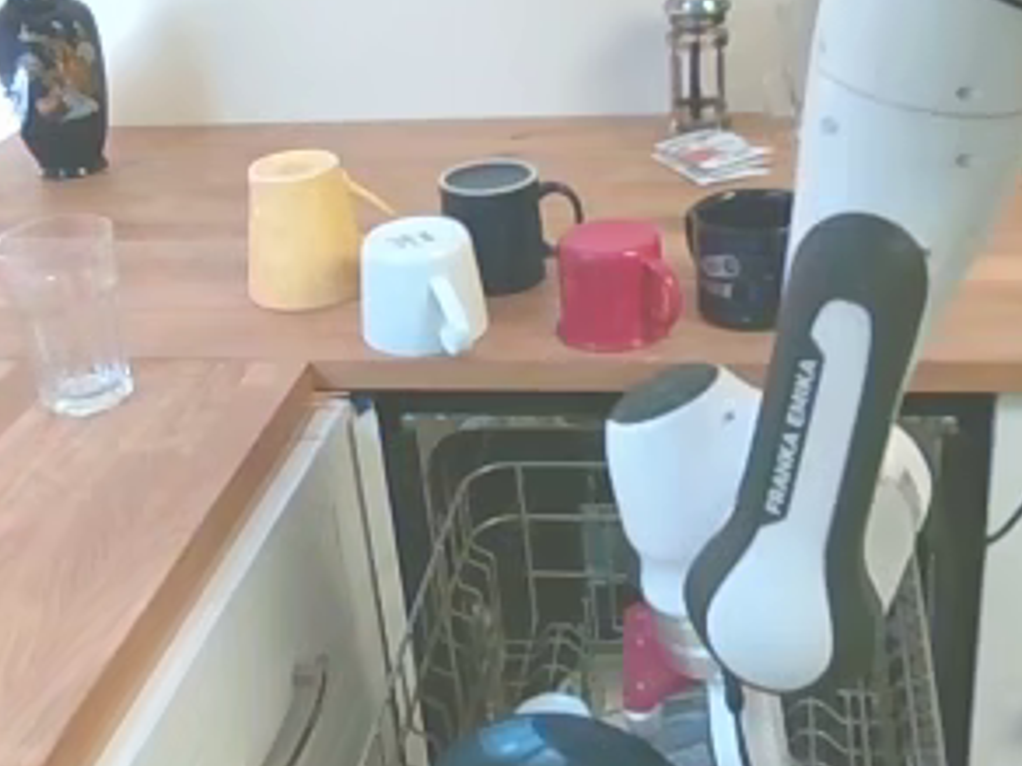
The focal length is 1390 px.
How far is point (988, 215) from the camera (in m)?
0.638
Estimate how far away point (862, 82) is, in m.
0.632
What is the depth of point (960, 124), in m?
0.613
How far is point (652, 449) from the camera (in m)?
0.773
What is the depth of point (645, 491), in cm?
78.2
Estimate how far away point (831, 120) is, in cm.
64.1
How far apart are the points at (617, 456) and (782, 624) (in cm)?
15.3
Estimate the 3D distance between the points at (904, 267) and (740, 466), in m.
0.204
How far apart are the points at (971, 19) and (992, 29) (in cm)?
1.0
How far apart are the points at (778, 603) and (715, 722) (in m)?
0.152
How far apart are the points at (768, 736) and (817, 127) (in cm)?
34.8
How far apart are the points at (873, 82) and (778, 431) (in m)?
0.167
